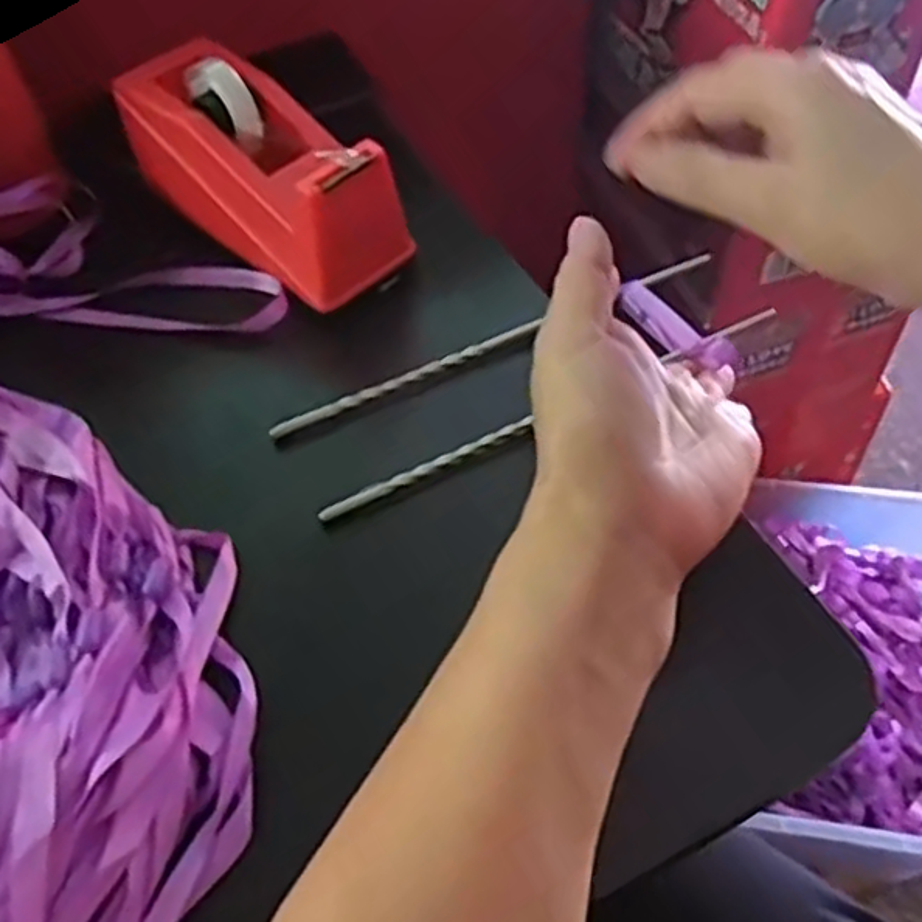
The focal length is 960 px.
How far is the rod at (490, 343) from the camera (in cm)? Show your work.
Edge pixels: (270, 436), (708, 254)
Actual size: about 21.8 cm
Size in the image = sqrt((708 - 270)^2 + (436 - 254)^2) = 474 px
Depth = focal length * actual size / size in the image = 960 * 21.8 / 474 = 44.2 cm
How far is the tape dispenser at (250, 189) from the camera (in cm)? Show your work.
Edge pixels: (125, 72), (403, 266)
Actual size: about 16.3 cm
Size in the image = sqrt((403 - 125)^2 + (266 - 72)^2) = 339 px
Depth = focal length * actual size / size in the image = 960 * 16.3 / 339 = 46.2 cm
